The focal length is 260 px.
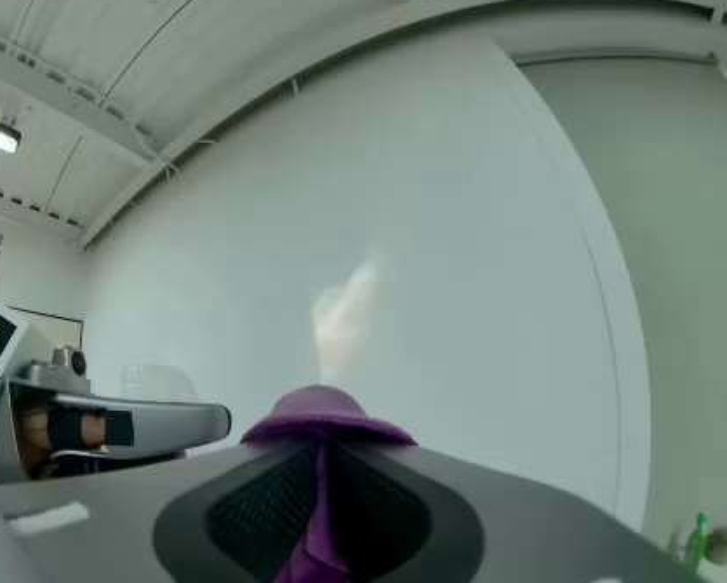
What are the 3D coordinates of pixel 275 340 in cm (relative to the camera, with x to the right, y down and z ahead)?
(-31.4, 17.4, 89.5)

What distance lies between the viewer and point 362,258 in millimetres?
847

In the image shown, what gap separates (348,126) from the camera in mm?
1019

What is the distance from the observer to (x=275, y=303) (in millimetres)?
933

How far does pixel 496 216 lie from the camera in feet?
2.376

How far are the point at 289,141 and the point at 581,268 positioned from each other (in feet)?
4.097

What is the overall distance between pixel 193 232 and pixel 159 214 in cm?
60.3

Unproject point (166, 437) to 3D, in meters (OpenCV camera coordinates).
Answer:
(-0.119, 0.089, 0.121)

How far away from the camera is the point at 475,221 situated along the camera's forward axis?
744 millimetres

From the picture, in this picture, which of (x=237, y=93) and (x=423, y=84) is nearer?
(x=423, y=84)

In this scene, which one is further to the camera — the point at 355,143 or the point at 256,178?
the point at 256,178

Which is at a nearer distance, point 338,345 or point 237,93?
point 338,345

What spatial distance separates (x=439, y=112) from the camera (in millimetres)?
878

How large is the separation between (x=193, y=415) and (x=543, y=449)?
76.3cm

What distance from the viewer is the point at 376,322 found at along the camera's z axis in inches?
30.65

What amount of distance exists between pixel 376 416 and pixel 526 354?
0.440 m

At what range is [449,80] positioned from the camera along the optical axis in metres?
0.898

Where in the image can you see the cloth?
(310, 569)
